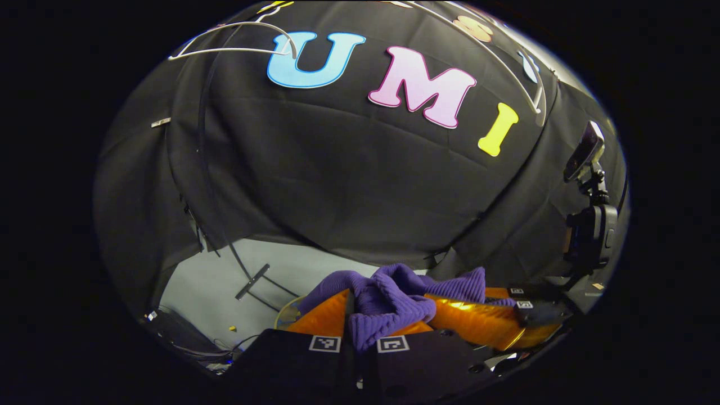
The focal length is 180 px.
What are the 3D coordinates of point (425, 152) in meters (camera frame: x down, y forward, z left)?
(-0.198, 0.528, -0.214)

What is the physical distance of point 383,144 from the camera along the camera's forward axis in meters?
0.520

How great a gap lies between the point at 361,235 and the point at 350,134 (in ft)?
1.560

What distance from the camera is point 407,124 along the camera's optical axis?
0.474 metres

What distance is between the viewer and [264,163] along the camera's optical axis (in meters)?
0.574

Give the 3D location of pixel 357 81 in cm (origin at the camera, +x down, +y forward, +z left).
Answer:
(-40.2, 39.4, 0.5)

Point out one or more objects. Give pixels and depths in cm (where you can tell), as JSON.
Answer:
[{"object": "purple ribbed knit garment", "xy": [394, 298], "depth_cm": 9.5}, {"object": "white hanger", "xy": [236, 42]}]

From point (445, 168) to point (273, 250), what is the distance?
0.946 metres

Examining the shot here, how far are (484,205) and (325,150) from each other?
25.10 inches

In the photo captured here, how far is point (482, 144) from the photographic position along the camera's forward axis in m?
0.485

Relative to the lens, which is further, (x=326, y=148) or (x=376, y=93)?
(x=326, y=148)

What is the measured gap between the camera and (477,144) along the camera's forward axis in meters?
0.488

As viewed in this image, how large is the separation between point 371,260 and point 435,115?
30.41 inches

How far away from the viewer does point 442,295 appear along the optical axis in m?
0.110

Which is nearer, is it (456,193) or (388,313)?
(388,313)

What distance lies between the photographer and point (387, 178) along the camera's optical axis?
59.2 cm

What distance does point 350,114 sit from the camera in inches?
18.19

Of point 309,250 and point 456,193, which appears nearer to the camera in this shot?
point 456,193
